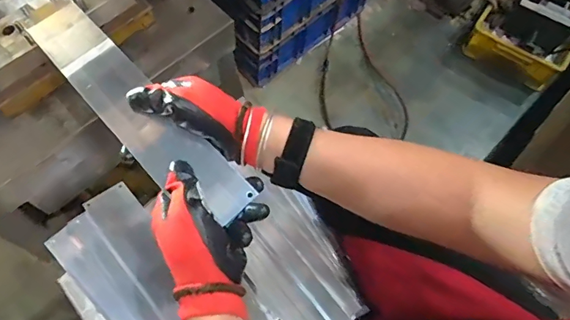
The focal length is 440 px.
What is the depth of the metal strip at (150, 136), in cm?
44.6
